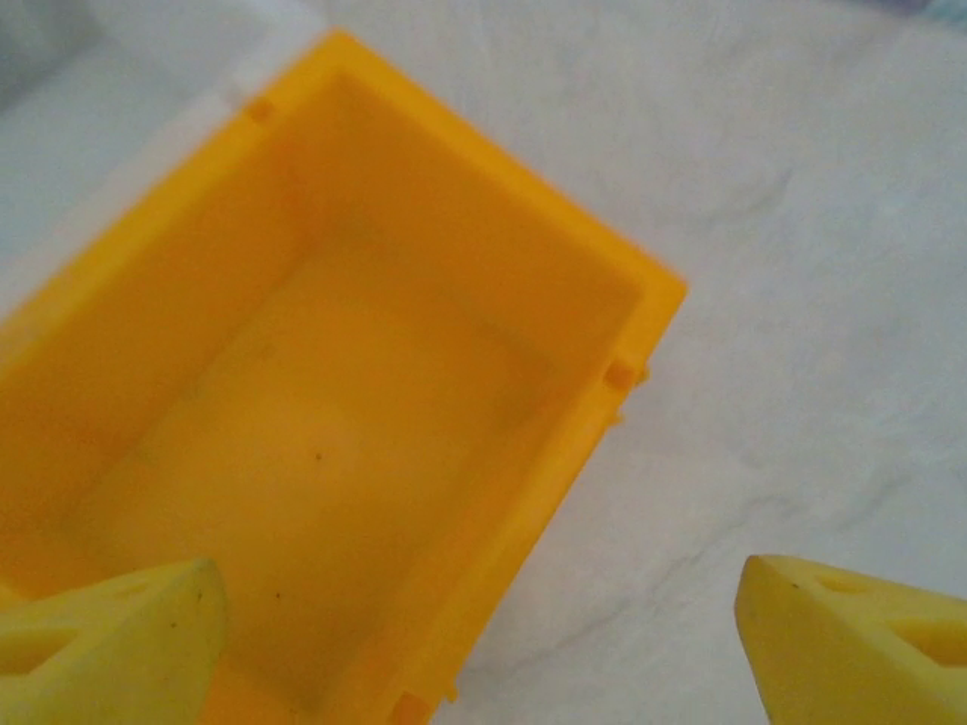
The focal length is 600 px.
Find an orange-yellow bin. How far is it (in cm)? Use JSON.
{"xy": [337, 369], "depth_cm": 21.0}
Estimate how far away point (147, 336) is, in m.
0.16
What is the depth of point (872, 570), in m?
0.23
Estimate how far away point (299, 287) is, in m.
0.21
